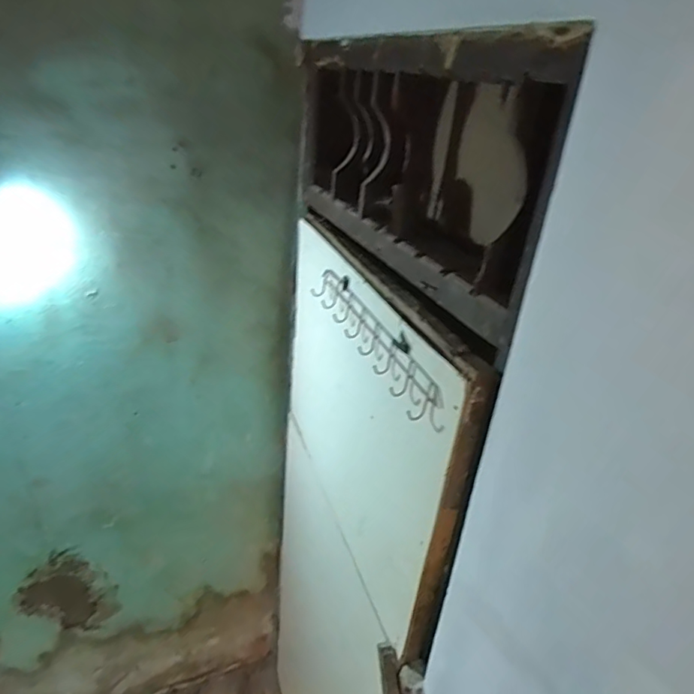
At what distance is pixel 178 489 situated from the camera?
1494mm

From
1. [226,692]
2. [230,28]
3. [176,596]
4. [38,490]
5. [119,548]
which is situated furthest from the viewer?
[226,692]

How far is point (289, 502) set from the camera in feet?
5.45

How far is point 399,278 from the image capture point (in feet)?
2.85

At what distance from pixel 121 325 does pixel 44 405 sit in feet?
0.85

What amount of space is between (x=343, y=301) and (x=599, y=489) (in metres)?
0.60

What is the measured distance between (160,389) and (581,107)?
1.17 metres

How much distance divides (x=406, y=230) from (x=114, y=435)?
934mm

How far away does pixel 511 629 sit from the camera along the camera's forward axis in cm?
63.9

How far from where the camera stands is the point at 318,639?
1746mm

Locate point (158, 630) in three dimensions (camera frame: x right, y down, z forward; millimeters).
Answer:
(-603, 908, 1704)

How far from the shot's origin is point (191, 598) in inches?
66.92

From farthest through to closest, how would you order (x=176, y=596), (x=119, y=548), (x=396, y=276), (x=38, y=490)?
1. (x=176, y=596)
2. (x=119, y=548)
3. (x=38, y=490)
4. (x=396, y=276)

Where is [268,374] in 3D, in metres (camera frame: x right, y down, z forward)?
(-0.216, 0.075, 1.446)

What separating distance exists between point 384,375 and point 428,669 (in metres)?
0.47

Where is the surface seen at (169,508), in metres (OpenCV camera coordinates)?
(-0.505, 0.461, 1.511)

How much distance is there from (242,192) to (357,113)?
0.41 metres

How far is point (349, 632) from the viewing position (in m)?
1.72

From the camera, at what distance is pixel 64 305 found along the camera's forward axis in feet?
3.84

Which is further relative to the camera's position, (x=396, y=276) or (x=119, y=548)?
(x=119, y=548)

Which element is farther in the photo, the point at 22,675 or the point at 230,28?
the point at 22,675

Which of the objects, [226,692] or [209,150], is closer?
[209,150]

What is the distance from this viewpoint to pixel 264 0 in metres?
1.25
